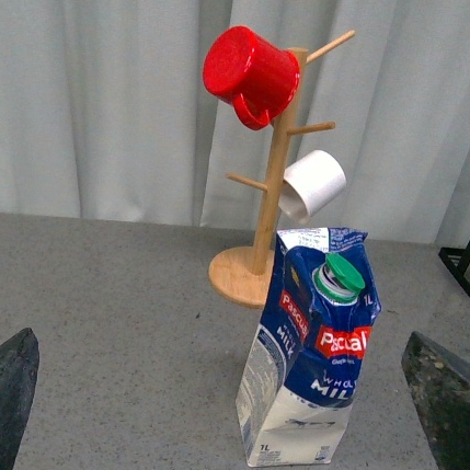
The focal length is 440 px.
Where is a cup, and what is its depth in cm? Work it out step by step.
Location: (314, 179)
Edges: (282, 209), (335, 160)
Size in pixels = √((335 − 282)² + (209 − 160)²) = 72 px
Physical size ≈ 8.6 cm
Distance = focal length × physical size ÷ size in pixels = 440 × 8.6 ÷ 72 = 52.6 cm
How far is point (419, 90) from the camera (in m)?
0.585
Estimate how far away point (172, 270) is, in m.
0.608
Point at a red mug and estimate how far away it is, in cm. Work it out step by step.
Location: (249, 72)
Edges: (216, 39), (286, 105)
Size in pixels = √((286 − 216)² + (105 − 39)²) = 96 px
Physical size ≈ 9.2 cm
Distance = focal length × physical size ÷ size in pixels = 440 × 9.2 ÷ 96 = 42.2 cm
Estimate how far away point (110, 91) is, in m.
0.613
